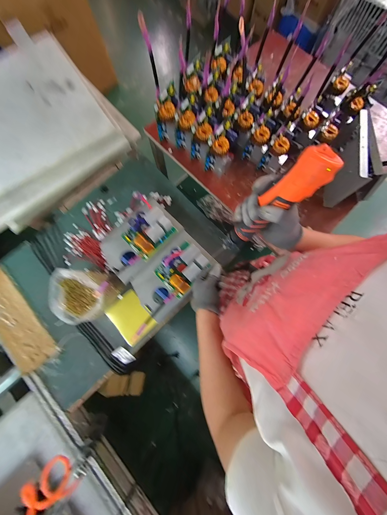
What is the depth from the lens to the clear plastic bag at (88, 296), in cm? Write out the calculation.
Opposite edges: (47, 292), (120, 292)
True span across the view ~ 24.2 cm
Apparent span = 120 - 47 = 73 px
Focal length ~ 180 px
Distance = focal length * true span / apparent span = 180 * 24.2 / 73 = 59.7 cm
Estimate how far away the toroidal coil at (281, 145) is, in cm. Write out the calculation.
Opposite edges: (286, 137), (276, 154)
True span across the view ~ 6.5 cm
Apparent span = sqrt((286 - 276)**2 + (154 - 137)**2) = 20 px
Distance = focal length * true span / apparent span = 180 * 6.5 / 20 = 58.5 cm
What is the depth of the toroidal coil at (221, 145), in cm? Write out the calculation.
Opposite edges: (213, 152), (228, 140)
True span across the view ~ 6.3 cm
Apparent span = sqrt((228 - 213)**2 + (152 - 140)**2) = 19 px
Distance = focal length * true span / apparent span = 180 * 6.3 / 19 = 59.7 cm
